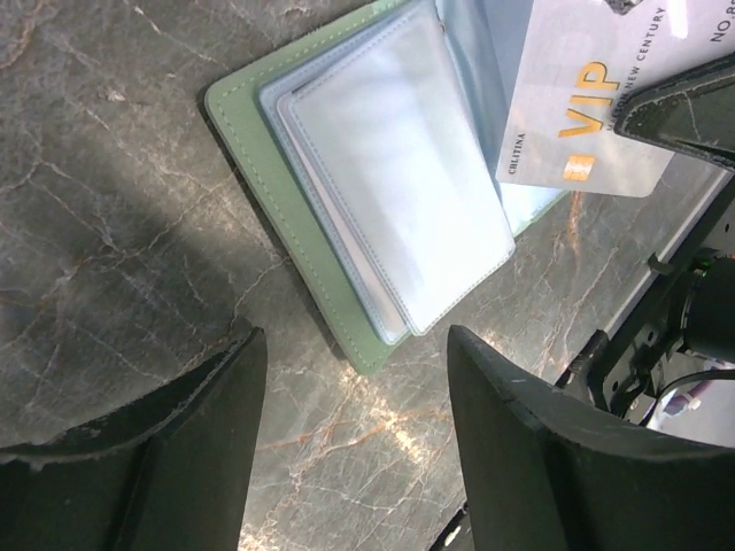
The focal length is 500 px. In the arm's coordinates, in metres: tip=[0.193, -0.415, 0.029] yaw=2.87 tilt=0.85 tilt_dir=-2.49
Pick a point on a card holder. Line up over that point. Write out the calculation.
Card holder: pixel (376, 117)
Going straight down, the gripper lands at: (332, 327)
Error right in the picture: about 0.013 m
Error up in the picture: about 0.064 m
Picture right, in the arm's axes = (cos(yaw), sin(yaw)) = (cos(2.87), sin(2.87)) = (-0.963, 0.268)
Picture up, in the arm's axes = (-sin(yaw), cos(yaw)) = (-0.268, -0.963)
Move = error right * picture right + error up * picture up = 0.013 * (-0.963, 0.268) + 0.064 * (-0.268, -0.963) = (-0.030, -0.058) m
Goal = tip + move = (0.193, -0.415) + (-0.030, -0.058) = (0.163, -0.473) m
Length of the move = sqrt((-0.030)^2 + (-0.058)^2) = 0.065 m
Already lined up (within 0.02 m)? 0.065 >= 0.02, so no
